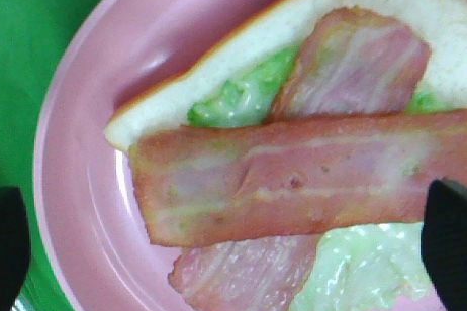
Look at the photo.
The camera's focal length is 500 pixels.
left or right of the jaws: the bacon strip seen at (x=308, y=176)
Right.
